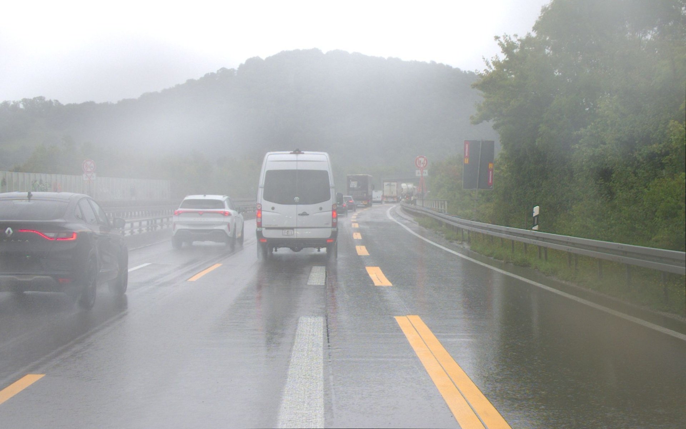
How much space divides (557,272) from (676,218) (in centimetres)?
654

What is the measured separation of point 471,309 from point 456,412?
6037 cm

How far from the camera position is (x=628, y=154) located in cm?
3779

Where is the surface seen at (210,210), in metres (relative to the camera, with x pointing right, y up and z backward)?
(-3.66, 0.00, -34.51)

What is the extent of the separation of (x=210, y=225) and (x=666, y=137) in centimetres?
1264

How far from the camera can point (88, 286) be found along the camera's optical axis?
15.0 meters

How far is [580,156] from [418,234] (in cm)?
2476

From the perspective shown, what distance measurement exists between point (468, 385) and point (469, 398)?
63 centimetres

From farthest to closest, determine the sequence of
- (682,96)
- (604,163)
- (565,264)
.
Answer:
(604,163)
(682,96)
(565,264)

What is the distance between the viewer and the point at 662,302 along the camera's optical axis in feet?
58.5

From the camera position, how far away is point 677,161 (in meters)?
30.4

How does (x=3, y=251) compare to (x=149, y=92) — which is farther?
(x=149, y=92)

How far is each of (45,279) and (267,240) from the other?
14.0 m

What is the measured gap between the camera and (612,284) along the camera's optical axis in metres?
20.4

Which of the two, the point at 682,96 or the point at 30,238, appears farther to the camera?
the point at 682,96

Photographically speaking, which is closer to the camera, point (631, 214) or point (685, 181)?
point (685, 181)

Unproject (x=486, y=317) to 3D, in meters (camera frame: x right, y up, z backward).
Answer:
(8.16, -5.94, -68.42)

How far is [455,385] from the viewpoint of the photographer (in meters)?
9.77

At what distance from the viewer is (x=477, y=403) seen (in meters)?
8.96

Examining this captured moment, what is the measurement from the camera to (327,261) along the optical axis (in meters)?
28.4

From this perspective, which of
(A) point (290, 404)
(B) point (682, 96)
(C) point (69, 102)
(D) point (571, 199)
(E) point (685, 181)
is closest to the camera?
(A) point (290, 404)

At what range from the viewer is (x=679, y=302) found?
17618mm

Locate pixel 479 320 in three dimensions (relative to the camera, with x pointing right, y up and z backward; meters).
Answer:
(7.75, -6.16, -68.50)
